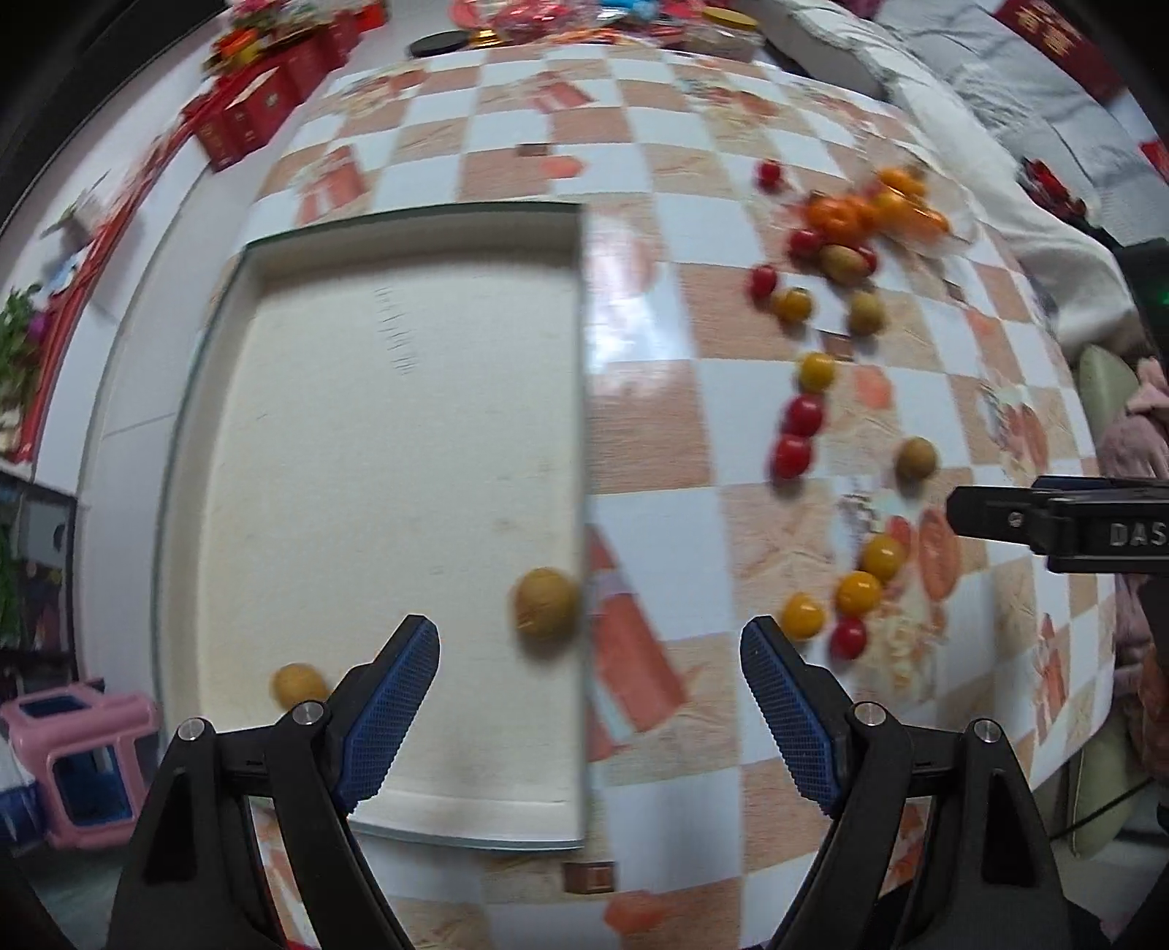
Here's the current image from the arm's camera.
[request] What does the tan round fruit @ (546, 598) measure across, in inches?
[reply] About 1 inch
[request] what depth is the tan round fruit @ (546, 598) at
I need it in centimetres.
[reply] About 16 centimetres
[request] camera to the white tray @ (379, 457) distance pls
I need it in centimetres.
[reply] About 19 centimetres
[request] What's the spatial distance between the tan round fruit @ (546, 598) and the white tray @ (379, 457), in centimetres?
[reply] About 10 centimetres
